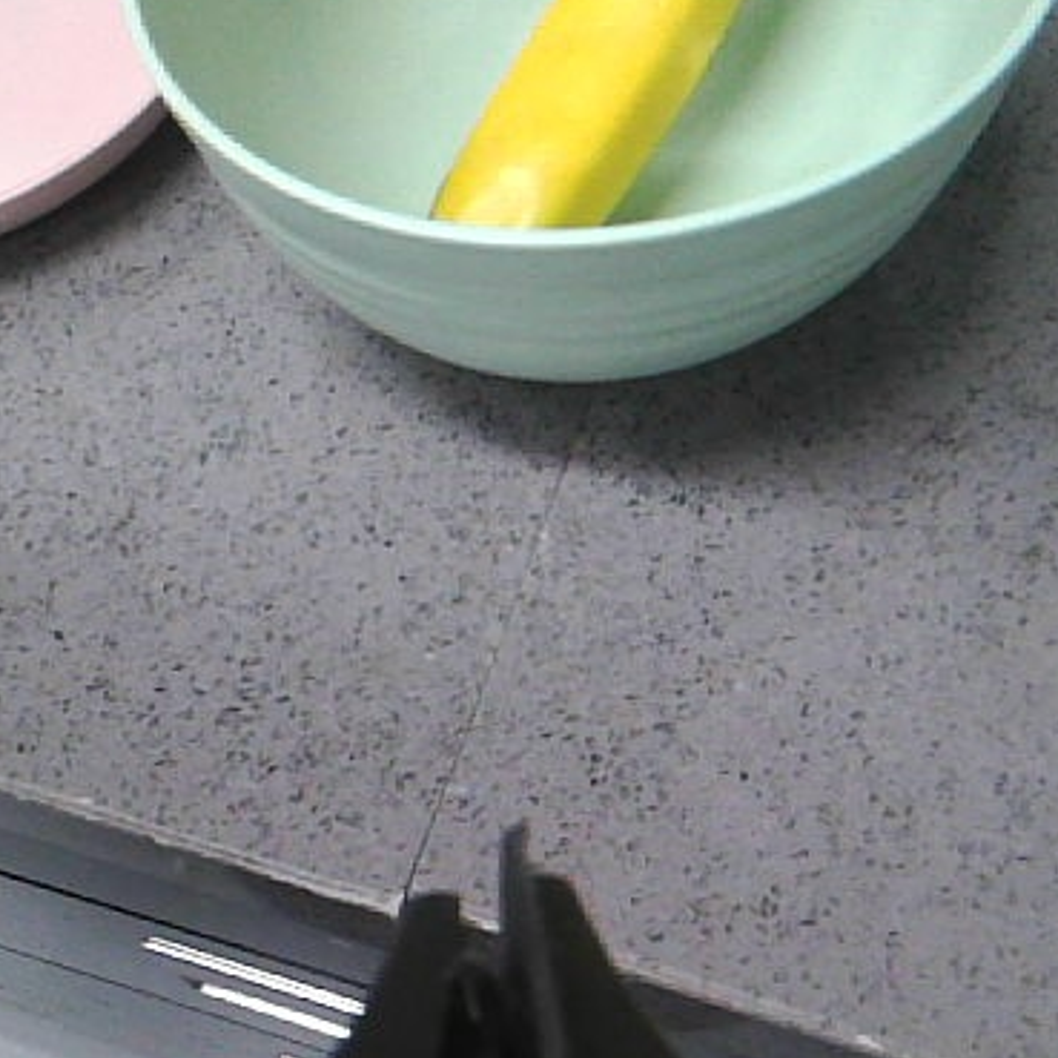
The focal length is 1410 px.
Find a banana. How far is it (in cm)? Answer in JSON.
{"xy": [586, 101], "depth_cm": 32.7}
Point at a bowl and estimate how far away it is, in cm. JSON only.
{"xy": [325, 84], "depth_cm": 36.5}
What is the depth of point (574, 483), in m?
0.341
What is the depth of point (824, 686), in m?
0.309
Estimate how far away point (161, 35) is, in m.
0.293
